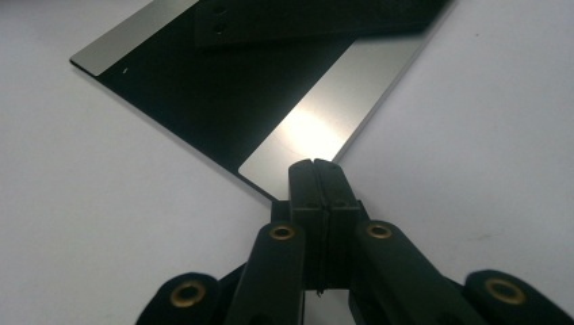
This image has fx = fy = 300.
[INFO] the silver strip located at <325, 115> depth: 133 mm.
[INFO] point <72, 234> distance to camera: 116 mm.
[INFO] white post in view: No.
